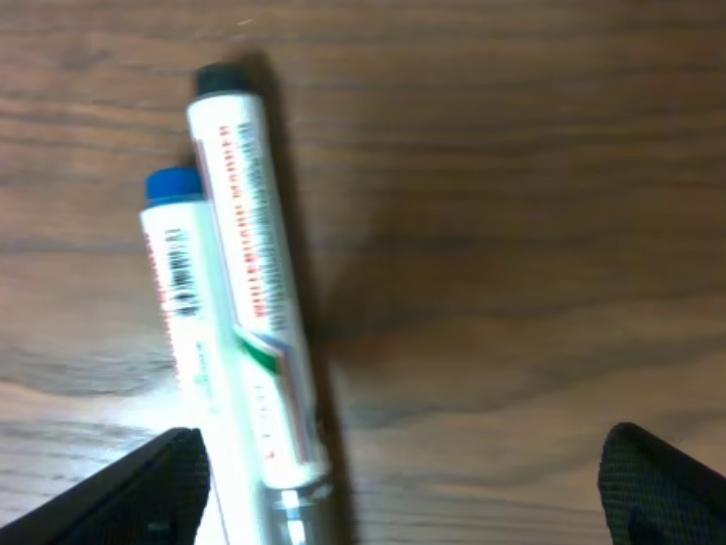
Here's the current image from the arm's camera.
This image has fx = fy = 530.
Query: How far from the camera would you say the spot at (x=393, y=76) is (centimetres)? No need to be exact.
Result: The camera is 14 centimetres from the spot at (x=393, y=76).
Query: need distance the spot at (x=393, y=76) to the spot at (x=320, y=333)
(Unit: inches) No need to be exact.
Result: Just about 3 inches.
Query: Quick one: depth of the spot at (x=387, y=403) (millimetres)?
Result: 141 millimetres or so.
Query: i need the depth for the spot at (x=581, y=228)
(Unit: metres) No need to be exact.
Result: It's about 0.13 metres away.
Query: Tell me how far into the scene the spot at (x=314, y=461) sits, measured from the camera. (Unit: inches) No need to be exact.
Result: The camera is 5 inches from the spot at (x=314, y=461).
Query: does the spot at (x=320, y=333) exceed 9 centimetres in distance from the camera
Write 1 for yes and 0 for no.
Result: 1
